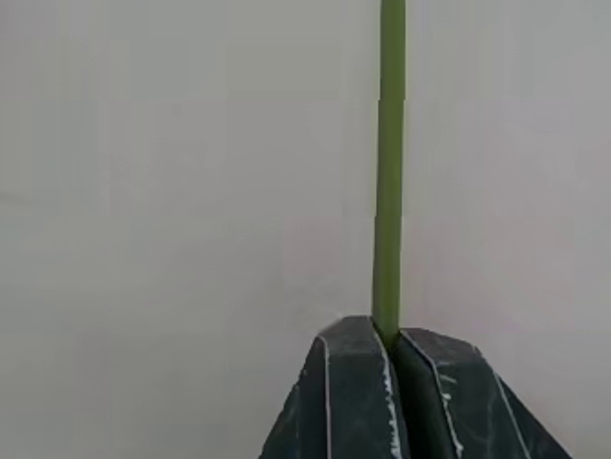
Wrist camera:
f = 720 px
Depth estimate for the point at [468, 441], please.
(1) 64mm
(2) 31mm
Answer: (1) 64mm
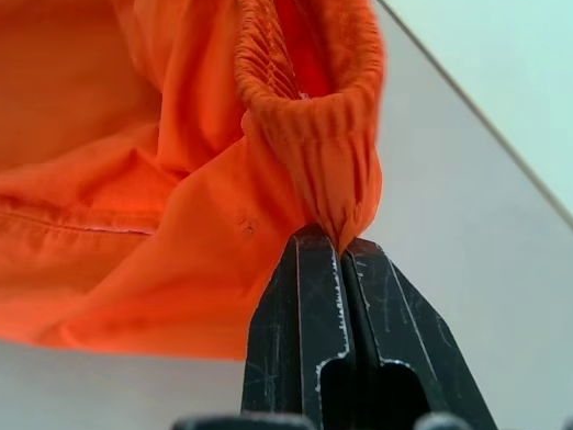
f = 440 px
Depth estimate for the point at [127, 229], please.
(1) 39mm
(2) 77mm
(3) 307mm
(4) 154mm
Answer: (4) 154mm
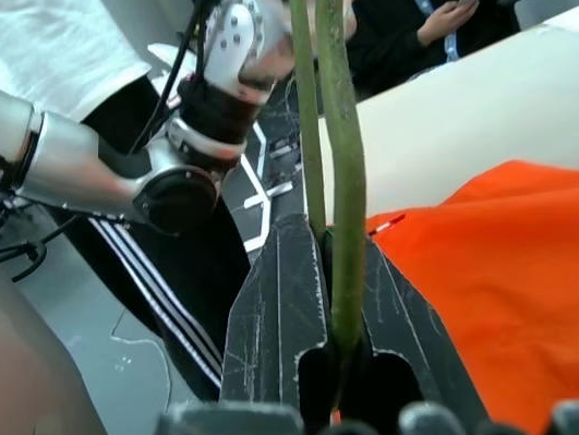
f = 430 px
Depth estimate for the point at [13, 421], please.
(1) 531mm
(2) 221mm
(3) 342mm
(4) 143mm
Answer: (2) 221mm
